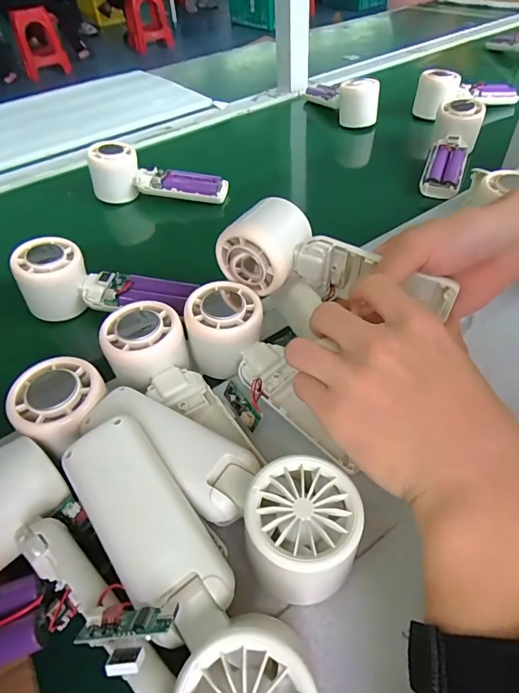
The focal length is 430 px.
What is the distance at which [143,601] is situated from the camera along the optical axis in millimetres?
182

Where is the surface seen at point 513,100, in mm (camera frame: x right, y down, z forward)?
(392, -380, 662)

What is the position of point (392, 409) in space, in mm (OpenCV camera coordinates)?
(59, 28, 189)

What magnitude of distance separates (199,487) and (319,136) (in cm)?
62.4

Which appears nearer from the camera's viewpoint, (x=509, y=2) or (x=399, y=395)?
(x=399, y=395)

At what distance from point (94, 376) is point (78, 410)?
0.083 ft

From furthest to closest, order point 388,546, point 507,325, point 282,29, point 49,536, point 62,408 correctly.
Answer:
point 282,29, point 507,325, point 62,408, point 388,546, point 49,536

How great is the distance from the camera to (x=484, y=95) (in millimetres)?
654

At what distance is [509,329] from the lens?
0.340 meters

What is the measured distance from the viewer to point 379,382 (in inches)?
7.62

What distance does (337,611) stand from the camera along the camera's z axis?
21.3 cm

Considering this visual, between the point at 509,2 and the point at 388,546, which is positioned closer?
the point at 388,546

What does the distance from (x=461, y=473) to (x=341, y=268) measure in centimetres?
17.4

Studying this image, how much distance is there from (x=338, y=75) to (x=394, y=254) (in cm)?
74.2

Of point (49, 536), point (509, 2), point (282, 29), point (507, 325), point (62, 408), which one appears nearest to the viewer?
point (49, 536)

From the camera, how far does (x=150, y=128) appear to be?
2.217 feet

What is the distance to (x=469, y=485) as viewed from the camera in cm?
16.7

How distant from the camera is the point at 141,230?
0.562 metres

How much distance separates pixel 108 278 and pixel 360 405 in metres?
0.270

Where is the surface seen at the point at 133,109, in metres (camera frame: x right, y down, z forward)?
(-0.213, -0.400, 0.727)

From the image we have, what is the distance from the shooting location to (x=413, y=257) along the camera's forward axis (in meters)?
0.259

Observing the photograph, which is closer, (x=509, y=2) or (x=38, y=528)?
(x=38, y=528)

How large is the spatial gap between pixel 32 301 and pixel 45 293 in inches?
0.71
